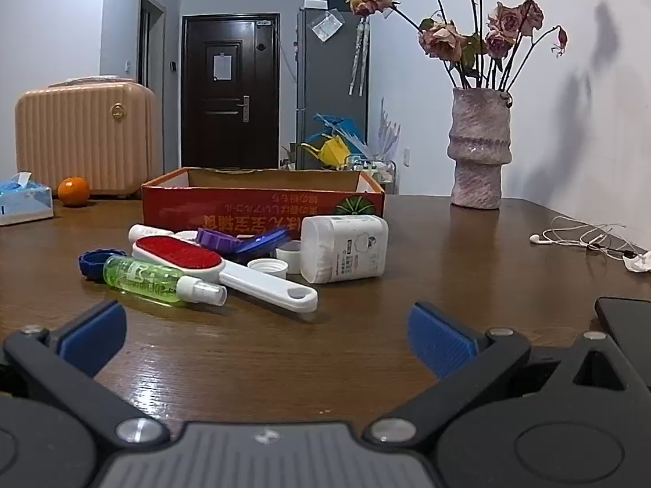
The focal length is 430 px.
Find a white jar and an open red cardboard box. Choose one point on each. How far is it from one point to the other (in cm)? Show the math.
White jar: pixel (346, 249), depth: about 42.5 cm
Open red cardboard box: pixel (262, 203), depth: about 56.6 cm
Difference in the image plane: about 9.7 cm
Depth difference = 56.6 - 42.5 = 14.1 cm
Straight-line distance = sqrt(difference in the image plane^2 + depth difference^2) = sqrt(9.7^2 + 14.1^2) = 17.1 cm
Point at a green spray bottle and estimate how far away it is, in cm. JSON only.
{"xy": [151, 280], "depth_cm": 37.6}
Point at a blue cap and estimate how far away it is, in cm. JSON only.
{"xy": [93, 261], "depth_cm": 43.9}
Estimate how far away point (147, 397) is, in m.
0.242
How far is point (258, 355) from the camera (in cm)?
29.7
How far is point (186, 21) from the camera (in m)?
4.932
